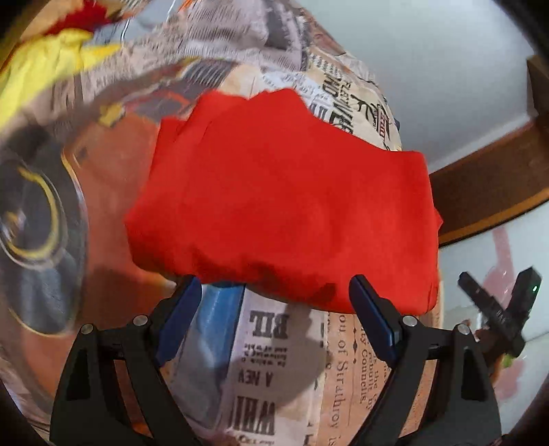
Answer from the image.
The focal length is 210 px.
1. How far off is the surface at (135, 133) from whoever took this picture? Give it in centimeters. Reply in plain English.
From where the picture was taken, the surface at (135, 133) is about 15 cm away.
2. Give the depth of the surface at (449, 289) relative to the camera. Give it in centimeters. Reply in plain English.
From the viewpoint of this photo, the surface at (449, 289) is 88 cm away.
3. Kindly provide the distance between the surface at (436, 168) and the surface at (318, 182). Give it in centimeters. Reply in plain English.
Measured point to point, the surface at (436, 168) and the surface at (318, 182) are 236 cm apart.
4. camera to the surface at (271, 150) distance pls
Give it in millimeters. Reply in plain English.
The surface at (271, 150) has a depth from the camera of 165 mm.
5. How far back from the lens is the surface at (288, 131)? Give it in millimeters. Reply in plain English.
The distance between the lens and the surface at (288, 131) is 179 mm.
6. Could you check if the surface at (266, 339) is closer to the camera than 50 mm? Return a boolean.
False
